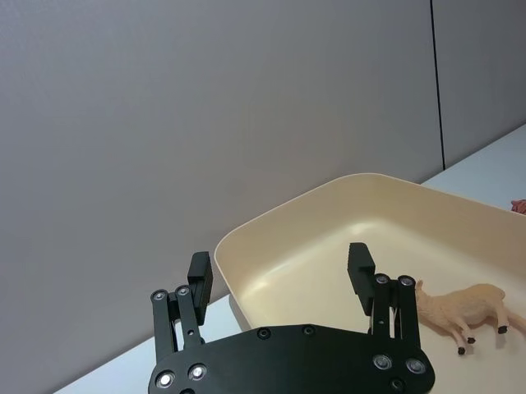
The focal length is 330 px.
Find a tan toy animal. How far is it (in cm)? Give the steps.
Pixel: (464, 308)
Opposite edges: (468, 344), (472, 285)
Size in the image = sqrt((472 - 468)**2 + (344 - 285)**2) = 59 px
Real size ~ 5.0 cm
Distance from the camera = focal length * real size / size in the image = 330 * 5.0 / 59 = 28.0 cm
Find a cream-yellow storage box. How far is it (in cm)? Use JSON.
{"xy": [271, 238], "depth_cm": 42.3}
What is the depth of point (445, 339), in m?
0.279
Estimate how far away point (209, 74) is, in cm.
34.5
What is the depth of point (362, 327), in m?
0.317
